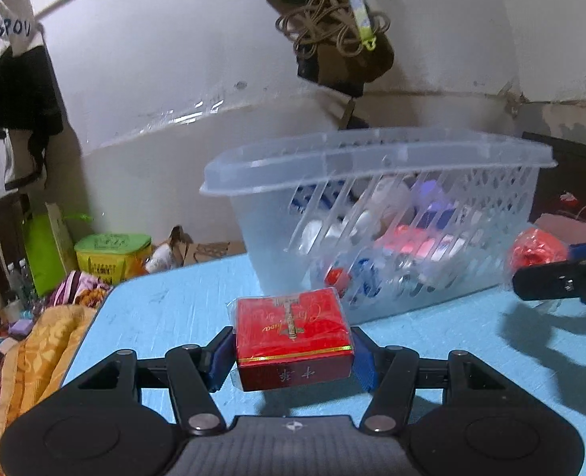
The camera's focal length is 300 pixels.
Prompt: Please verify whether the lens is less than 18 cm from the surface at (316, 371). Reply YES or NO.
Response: YES

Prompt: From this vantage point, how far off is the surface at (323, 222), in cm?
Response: 17 cm

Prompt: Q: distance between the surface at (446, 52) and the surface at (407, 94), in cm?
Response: 28 cm

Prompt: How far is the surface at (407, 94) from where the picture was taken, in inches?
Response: 36 in

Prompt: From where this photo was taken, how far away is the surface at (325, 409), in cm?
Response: 15 cm

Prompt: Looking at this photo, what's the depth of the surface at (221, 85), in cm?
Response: 85 cm

